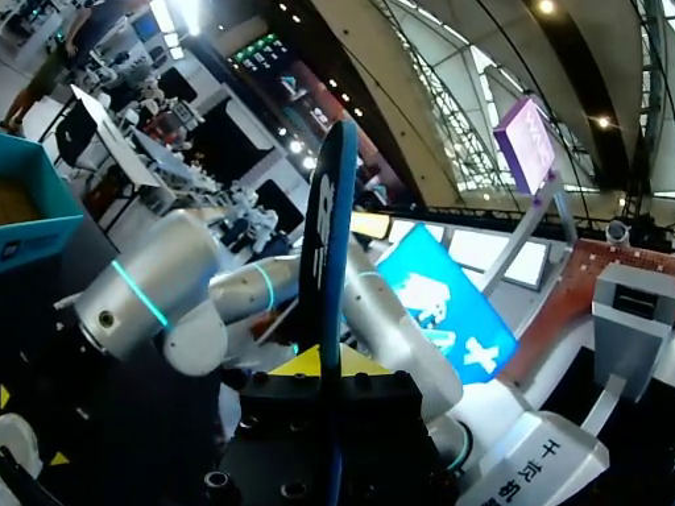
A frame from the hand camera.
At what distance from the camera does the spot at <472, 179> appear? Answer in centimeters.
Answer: 545.1 cm
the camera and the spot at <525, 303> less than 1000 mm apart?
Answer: no
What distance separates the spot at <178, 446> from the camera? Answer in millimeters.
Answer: 441 mm
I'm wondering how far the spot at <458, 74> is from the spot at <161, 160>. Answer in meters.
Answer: 5.451 m
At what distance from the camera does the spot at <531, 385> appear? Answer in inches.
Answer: 59.5 in
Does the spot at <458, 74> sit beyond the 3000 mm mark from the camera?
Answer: yes
